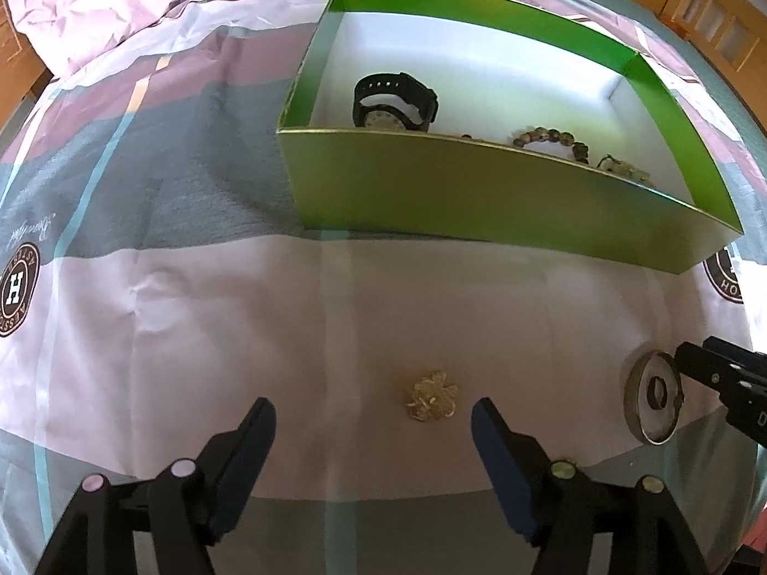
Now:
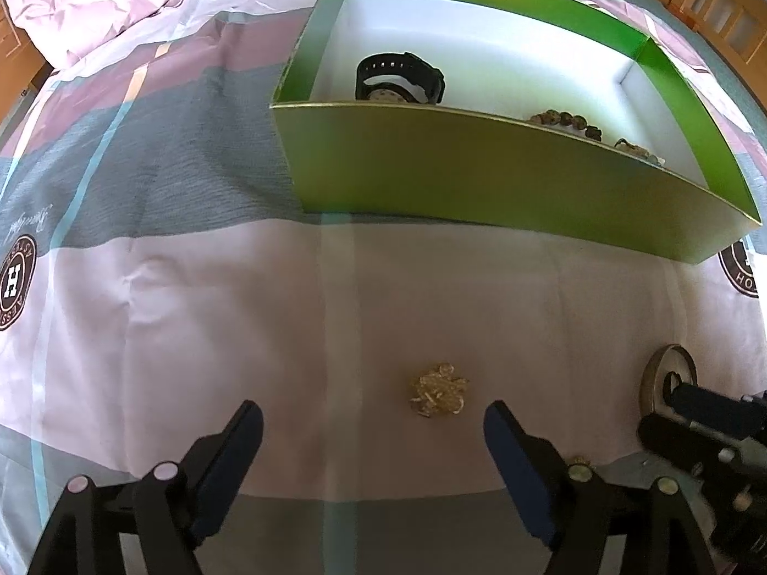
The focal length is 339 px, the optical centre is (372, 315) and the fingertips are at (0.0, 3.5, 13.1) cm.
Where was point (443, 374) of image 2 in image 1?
[436, 381]
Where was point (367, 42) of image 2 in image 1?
[364, 60]
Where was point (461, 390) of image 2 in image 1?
[453, 396]
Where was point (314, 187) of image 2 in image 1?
[315, 205]
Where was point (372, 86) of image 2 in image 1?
[369, 107]
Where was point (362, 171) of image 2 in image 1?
[360, 192]
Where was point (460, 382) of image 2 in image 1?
[452, 388]
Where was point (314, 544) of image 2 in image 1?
[316, 542]
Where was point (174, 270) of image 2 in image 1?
[180, 282]
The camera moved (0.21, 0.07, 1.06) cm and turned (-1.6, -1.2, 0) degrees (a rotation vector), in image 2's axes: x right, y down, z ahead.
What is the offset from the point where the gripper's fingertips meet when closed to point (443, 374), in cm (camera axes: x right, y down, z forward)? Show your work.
In image 1: (436, 381)
Lens distortion: small
Without the rotation = (436, 381) rotated by (1.6, 1.2, 0) degrees = (443, 371)
Parallax in y = 371 - 374 = -3 px, too small to triangulate
Estimated depth ≈ 13.2 cm
Right of the camera = (x - centre x) * depth / focal length = (443 - 372) * 13.2 / 339 = 2.8 cm
Down from the camera = (y - centre y) * depth / focal length = (374 - 315) * 13.2 / 339 = 2.3 cm
Offset = (right, down, depth) - fingertips = (2.8, 2.3, 13.2) - (0.0, 3.5, 13.1) = (2.8, -1.2, 0.1) cm
Between the fingers? maybe
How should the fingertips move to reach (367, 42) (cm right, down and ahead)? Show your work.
In image 1: (364, 60)
Lens distortion: too large to triangulate
Estimated depth ≈ 20.0 cm
Right of the camera ≈ -0.4 cm
Down from the camera ≈ -21.2 cm
Offset = (right, down, depth) - fingertips = (-0.4, -21.2, 20.0) - (0.0, 3.5, 13.1) = (-0.4, -24.7, 6.9) cm
Between the fingers? no
